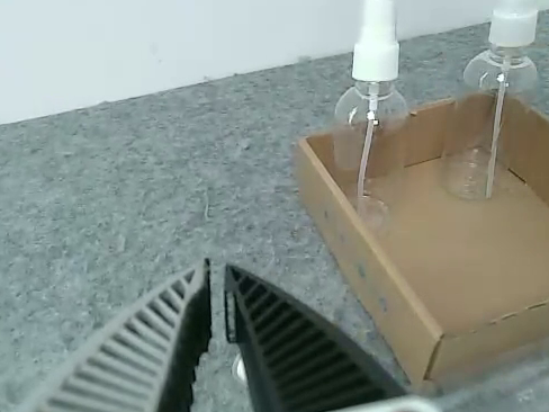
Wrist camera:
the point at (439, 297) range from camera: 11.3 inches
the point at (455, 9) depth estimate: 20.0 inches
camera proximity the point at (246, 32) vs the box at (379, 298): The box at (379, 298)
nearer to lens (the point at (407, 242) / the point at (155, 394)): The point at (155, 394)
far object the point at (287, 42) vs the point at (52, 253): The point at (287, 42)
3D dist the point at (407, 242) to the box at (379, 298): 2.7 inches
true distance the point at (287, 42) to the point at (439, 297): 11.6 inches
